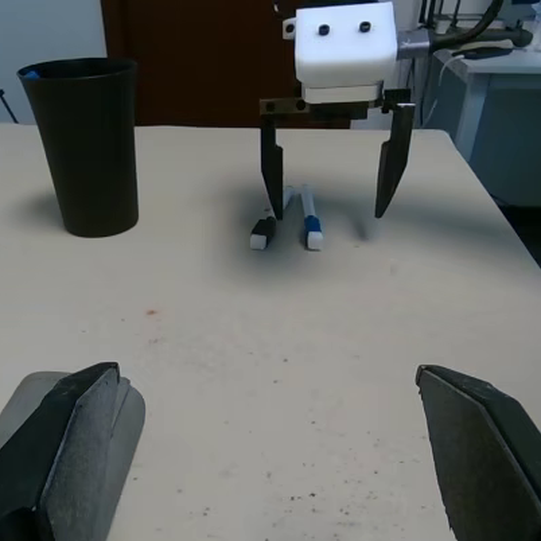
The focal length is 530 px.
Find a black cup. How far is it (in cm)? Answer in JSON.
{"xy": [81, 97], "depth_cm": 33.3}
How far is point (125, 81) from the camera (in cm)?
34.6
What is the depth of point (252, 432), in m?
0.234
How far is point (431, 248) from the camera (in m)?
0.369
